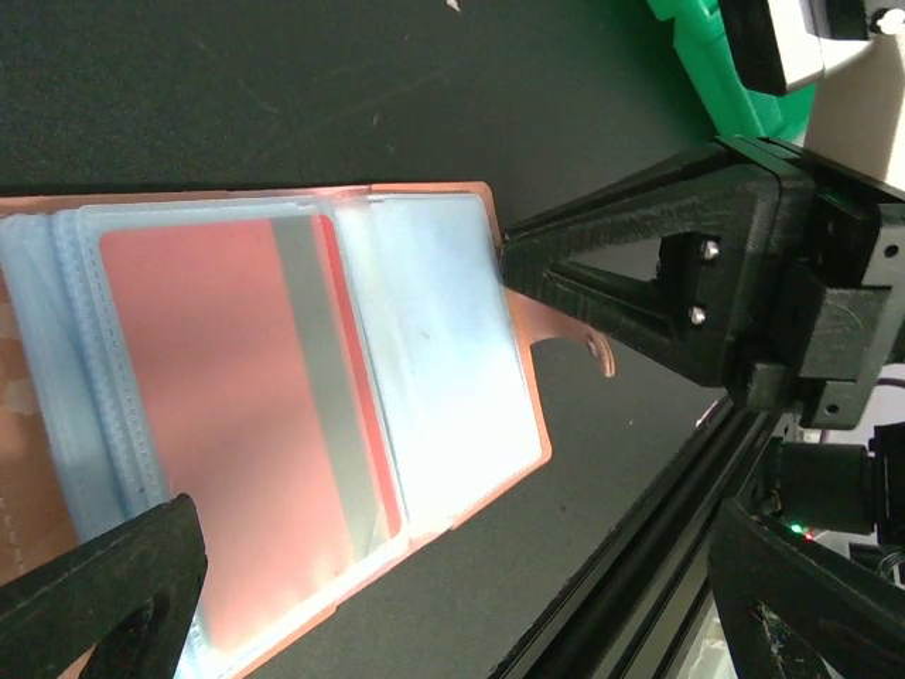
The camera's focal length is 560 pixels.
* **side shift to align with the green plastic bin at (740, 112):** Right: 18.5 cm.
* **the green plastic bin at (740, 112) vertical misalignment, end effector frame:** Up: 5.3 cm.
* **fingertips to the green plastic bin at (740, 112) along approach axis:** 32.6 cm.
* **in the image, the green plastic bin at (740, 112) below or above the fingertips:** Above.
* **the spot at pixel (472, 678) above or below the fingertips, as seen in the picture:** Below.
